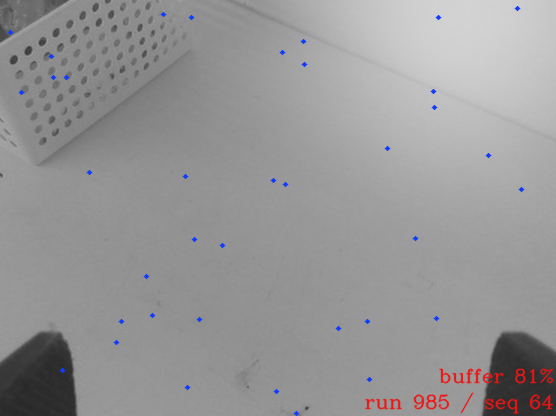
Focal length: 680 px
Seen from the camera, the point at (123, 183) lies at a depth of 62 cm.
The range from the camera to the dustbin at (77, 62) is 60 cm.
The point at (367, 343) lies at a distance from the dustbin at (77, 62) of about 35 cm.
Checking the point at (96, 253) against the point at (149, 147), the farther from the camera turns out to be the point at (149, 147).
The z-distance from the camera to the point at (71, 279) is 55 cm.
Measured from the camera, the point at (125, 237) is 58 cm away.
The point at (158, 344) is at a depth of 51 cm.
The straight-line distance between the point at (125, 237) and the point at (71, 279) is 6 cm.
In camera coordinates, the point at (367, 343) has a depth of 51 cm.
